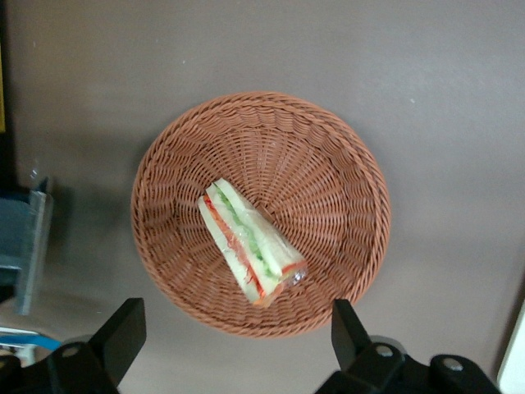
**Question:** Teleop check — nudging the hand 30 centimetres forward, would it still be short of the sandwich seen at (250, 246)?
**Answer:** no

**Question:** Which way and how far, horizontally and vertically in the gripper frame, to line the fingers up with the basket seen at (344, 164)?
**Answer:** To line the gripper up with the basket seen at (344, 164) in its own frame, it should move 102 millimetres right and 60 millimetres up.

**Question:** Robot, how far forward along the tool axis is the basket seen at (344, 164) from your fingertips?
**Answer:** Around 204 millimetres forward.

